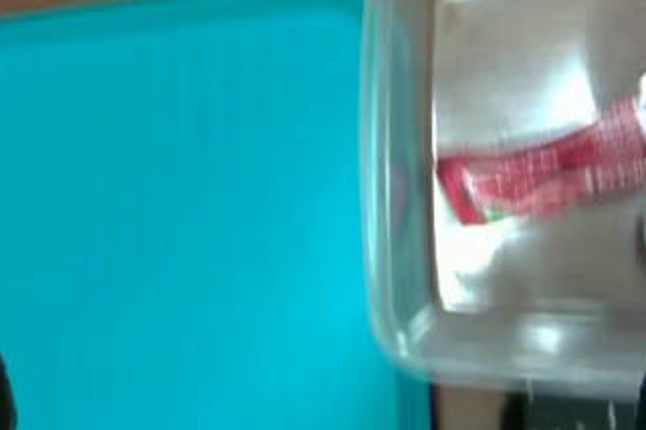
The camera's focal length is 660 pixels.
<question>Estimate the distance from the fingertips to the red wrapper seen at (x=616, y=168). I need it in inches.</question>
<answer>8.2 in</answer>
